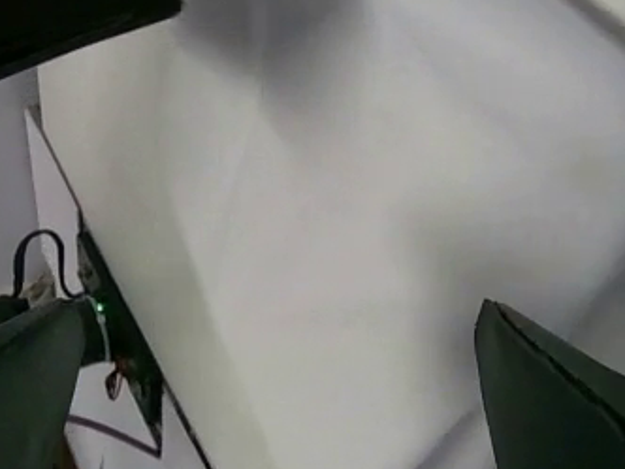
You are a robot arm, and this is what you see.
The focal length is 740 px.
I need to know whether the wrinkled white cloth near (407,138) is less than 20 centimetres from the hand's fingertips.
Yes
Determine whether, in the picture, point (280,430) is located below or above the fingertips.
Below
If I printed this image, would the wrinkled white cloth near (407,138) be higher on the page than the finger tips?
Yes
